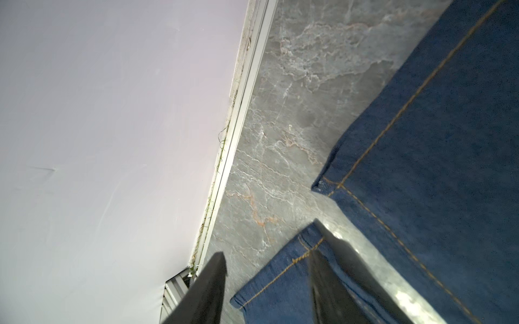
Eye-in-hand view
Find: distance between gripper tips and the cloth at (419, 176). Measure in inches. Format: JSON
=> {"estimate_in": 3.8}
